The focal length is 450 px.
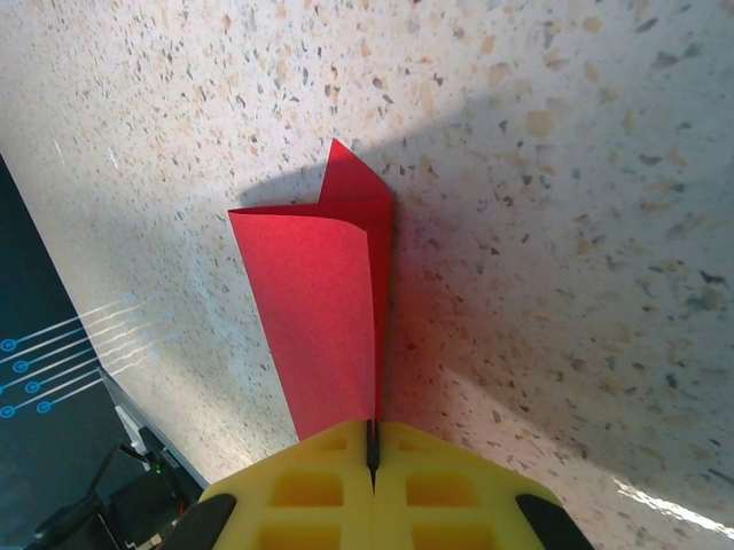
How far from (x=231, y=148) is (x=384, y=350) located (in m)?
0.078

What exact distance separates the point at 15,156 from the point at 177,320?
1.223ft

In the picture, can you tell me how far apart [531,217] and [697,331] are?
29mm

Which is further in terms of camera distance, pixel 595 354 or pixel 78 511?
pixel 78 511

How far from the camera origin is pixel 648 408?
0.074 meters

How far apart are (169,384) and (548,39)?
362 millimetres

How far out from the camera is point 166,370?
33.8cm

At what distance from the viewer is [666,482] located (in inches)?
3.03

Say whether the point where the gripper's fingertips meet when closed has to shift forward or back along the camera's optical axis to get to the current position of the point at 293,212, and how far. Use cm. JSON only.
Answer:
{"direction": "forward", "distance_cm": 2.5}

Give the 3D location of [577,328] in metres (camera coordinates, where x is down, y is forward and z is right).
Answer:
(0.008, 0.078, 0.036)

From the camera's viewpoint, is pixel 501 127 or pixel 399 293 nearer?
pixel 501 127

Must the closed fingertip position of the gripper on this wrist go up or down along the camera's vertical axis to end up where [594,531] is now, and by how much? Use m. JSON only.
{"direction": "down", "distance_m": 0.018}

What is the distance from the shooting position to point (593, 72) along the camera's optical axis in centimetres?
6.1

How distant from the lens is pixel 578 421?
85 mm

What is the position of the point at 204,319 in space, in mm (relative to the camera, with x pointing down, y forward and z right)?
(20, 224, -82)

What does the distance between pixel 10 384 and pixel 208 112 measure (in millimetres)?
721

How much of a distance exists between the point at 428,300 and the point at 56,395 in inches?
30.98

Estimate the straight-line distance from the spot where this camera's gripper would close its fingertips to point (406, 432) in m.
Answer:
0.013

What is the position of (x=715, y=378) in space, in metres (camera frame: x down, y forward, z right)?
(0.015, 0.065, 0.051)

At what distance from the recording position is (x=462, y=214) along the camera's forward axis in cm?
8.6

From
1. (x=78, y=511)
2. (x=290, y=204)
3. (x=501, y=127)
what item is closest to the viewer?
(x=501, y=127)

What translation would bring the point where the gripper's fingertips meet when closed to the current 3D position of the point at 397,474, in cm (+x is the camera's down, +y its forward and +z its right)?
(-0.5, -2.6, 0.3)

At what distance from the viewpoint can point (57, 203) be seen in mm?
400

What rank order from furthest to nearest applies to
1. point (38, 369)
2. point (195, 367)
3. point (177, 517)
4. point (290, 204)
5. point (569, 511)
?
point (38, 369) > point (177, 517) > point (195, 367) > point (290, 204) > point (569, 511)

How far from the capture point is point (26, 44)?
0.869ft

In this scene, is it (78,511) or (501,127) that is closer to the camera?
(501,127)

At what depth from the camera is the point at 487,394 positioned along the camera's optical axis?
0.329 feet
